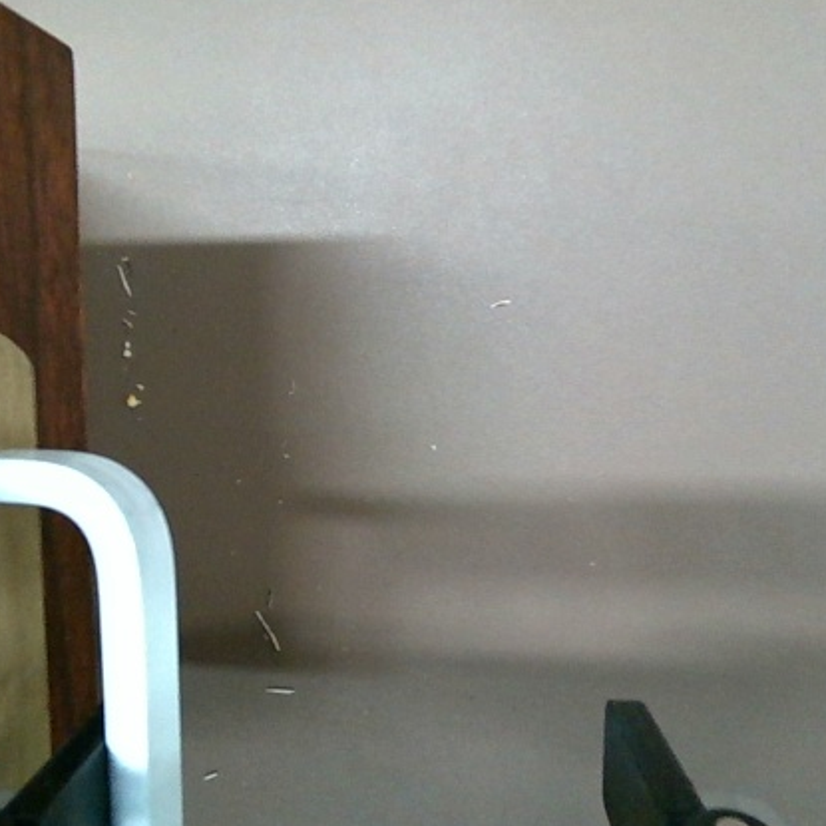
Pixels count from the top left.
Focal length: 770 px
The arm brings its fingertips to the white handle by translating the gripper 4 cm left, 5 cm up and 4 cm back.
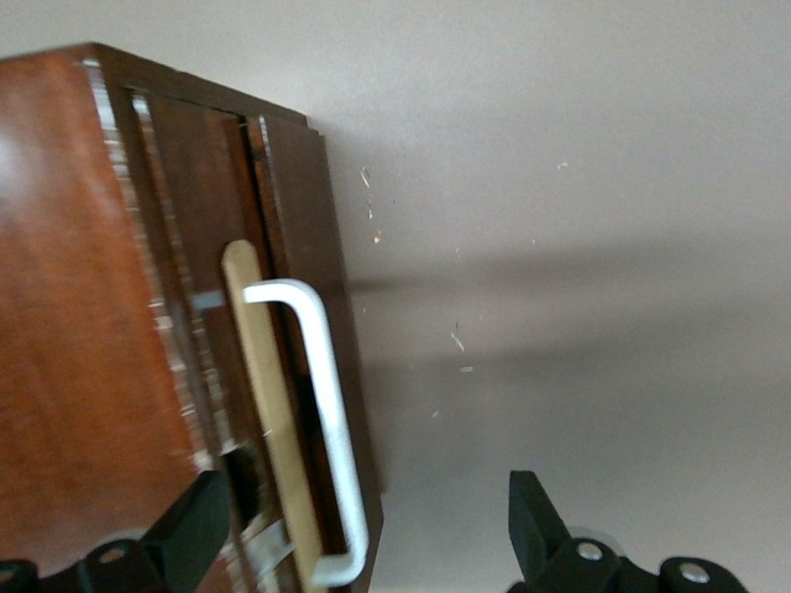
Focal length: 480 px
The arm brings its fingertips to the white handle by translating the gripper 2 cm left, 8 cm down and 7 cm forward.
